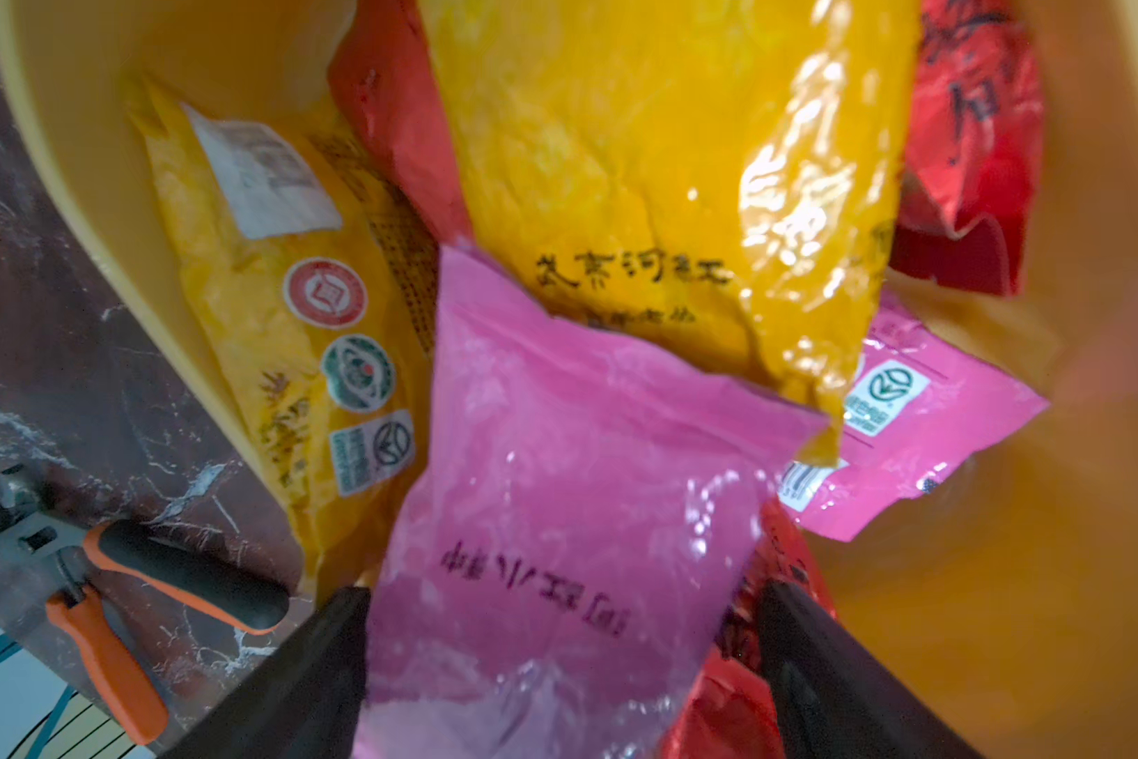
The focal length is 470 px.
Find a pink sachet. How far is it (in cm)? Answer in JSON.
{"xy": [934, 405], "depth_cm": 9.6}
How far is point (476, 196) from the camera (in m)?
0.065
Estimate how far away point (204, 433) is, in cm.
21.3
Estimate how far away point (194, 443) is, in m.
0.217
